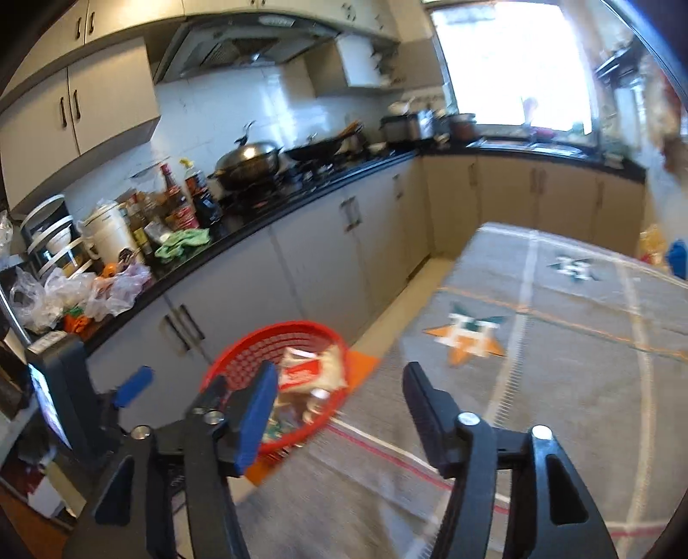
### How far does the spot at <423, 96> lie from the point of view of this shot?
153.6 centimetres.

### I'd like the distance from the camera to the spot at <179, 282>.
62.9 centimetres.

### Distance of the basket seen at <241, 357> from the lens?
37.8 centimetres.

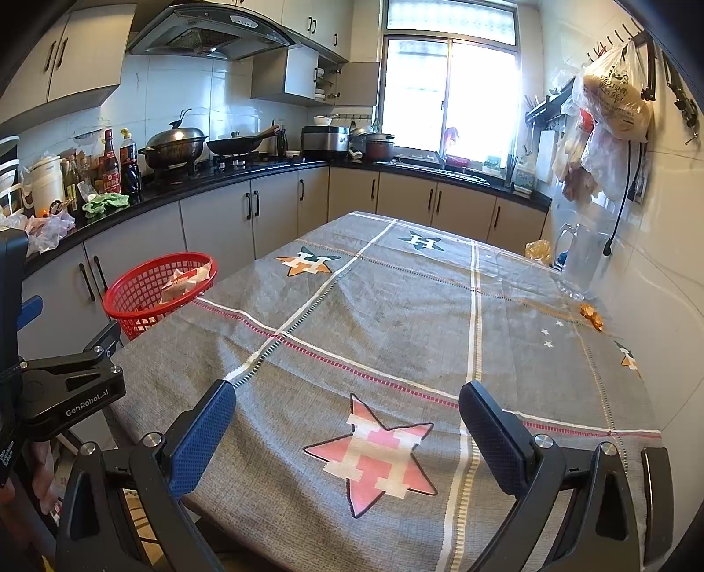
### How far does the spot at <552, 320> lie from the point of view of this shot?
35.2 centimetres.

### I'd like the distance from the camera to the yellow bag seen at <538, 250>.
87.1 centimetres.

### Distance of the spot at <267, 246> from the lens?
136.4 centimetres.

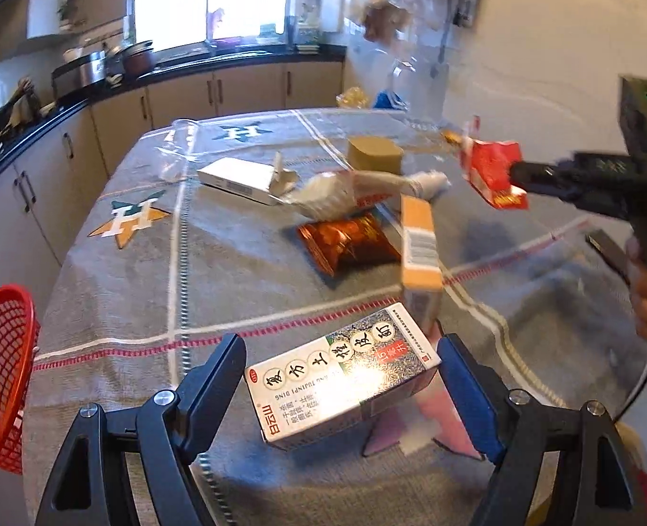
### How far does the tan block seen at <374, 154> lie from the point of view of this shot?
33.4 centimetres.

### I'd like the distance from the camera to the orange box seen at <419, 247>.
18.2 centimetres.

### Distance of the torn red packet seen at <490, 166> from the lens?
21.2 centimetres.

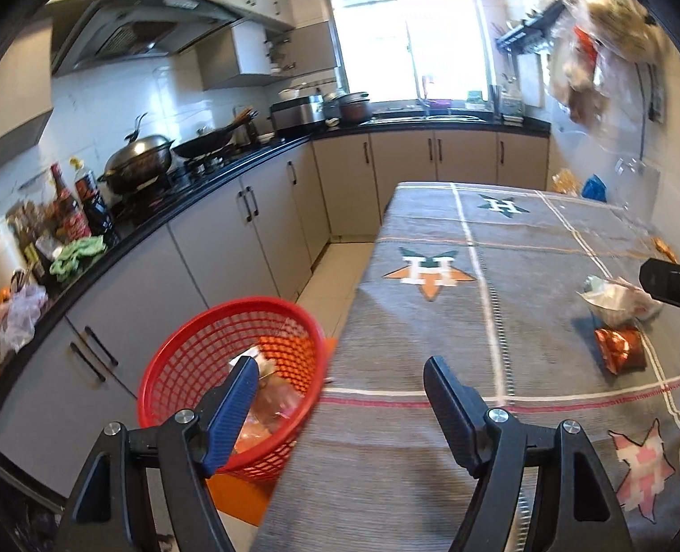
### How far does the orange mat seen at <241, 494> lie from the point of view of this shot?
26.1 centimetres.

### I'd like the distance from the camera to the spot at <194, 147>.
101.8 centimetres.

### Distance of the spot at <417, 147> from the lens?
139.1 centimetres.

